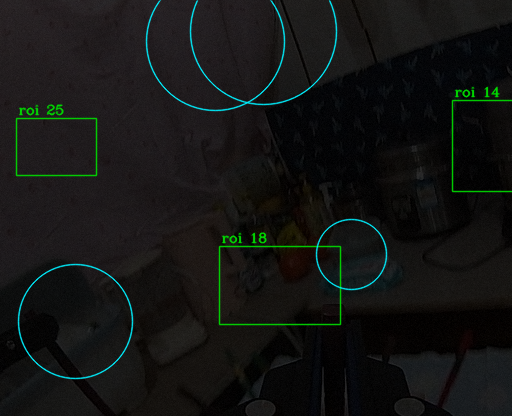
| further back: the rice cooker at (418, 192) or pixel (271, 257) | Pixel (271, 257) |
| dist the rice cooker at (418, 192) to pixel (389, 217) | 12 centimeters |
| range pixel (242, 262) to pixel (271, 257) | 25 centimeters |
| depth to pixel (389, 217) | 101 centimeters |
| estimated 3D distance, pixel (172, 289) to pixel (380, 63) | 93 centimeters |
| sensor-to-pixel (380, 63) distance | 113 centimeters |
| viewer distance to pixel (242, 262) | 90 centimeters |
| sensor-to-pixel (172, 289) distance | 88 centimeters |
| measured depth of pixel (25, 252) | 77 centimeters |
